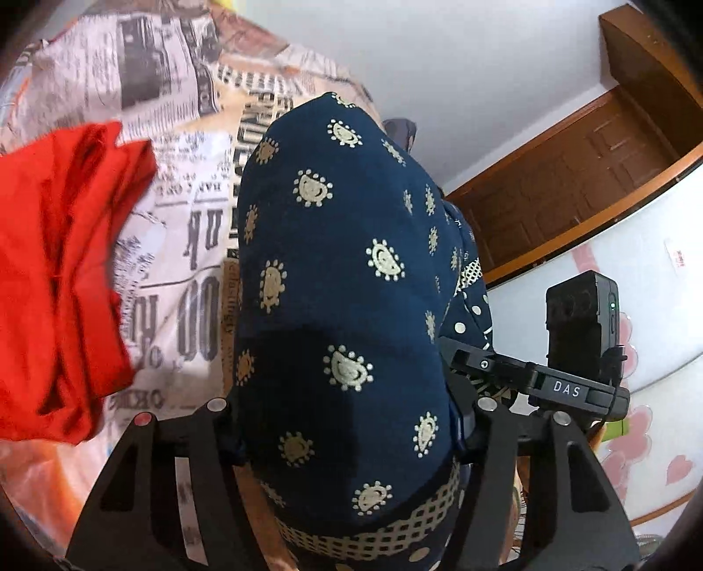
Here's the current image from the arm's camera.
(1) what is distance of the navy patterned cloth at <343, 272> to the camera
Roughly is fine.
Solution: 7 centimeters
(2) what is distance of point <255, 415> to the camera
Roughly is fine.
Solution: 7 centimeters
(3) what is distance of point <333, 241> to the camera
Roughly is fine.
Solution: 7 centimeters
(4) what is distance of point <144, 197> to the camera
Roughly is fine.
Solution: 17 centimeters
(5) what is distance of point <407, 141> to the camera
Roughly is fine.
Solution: 129 centimeters
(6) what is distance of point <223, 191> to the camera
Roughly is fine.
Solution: 21 centimeters
